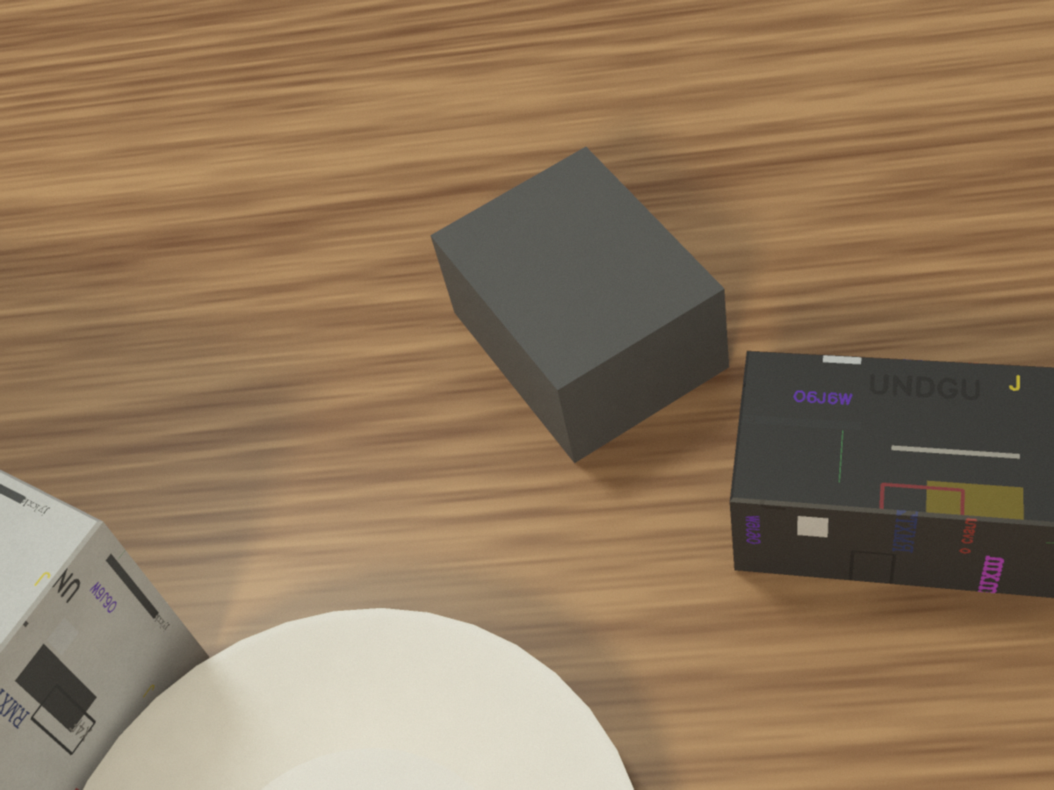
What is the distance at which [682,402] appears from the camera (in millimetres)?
411

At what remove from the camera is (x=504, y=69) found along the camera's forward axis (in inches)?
19.57

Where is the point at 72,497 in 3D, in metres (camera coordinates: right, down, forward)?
(-0.132, 0.030, 0.423)

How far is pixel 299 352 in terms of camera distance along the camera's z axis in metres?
0.44

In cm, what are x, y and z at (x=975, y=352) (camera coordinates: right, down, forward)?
(12.4, -1.2, 40.5)

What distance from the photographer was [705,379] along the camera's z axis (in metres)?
0.41

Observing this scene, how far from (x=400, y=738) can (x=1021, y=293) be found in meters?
0.21

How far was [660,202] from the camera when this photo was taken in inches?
17.85

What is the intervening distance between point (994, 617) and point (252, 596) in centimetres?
19.3

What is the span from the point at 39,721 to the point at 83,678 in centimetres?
1.4

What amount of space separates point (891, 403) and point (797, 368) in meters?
0.03

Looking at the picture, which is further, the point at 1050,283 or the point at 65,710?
the point at 1050,283

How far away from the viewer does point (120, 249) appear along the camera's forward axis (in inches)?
18.75

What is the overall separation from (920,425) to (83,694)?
209 mm

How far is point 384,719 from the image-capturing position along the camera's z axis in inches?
14.25

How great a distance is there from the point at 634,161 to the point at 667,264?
8.2cm

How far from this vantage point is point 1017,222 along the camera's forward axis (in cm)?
42.9

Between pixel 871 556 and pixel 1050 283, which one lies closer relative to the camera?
pixel 871 556

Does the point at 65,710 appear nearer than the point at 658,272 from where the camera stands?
Yes

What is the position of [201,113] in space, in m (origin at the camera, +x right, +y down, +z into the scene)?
(-0.113, -0.098, 0.507)

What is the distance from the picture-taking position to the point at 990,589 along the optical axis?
0.36 meters
